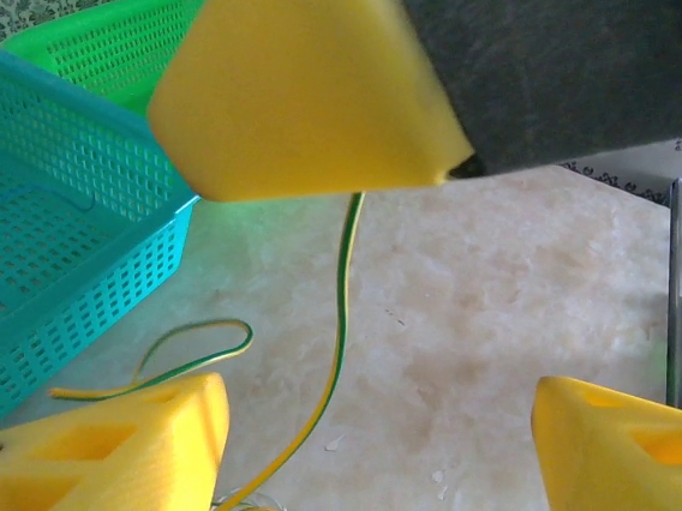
depth of the blurred yellow block at pixel (x=300, y=67) = 4.8 cm
lateral move to align with the blurred yellow block at pixel (x=300, y=67) = left 0.8 cm
